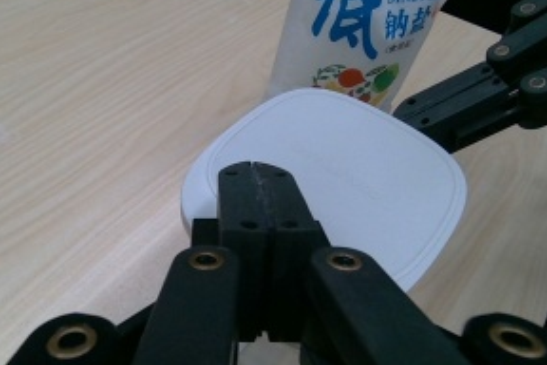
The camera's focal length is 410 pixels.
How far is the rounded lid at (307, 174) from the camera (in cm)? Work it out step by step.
True size: about 7.1 cm
Edge pixels: (208, 148), (461, 215)
Size in pixels = sqrt((461 - 208)^2 + (215 - 148)^2) = 262 px
Distance from the camera = focal length * true size / size in pixels = 410 * 7.1 / 262 = 11.1 cm
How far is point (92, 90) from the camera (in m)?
0.325
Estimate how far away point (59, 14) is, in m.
0.392
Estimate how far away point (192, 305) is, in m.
0.063
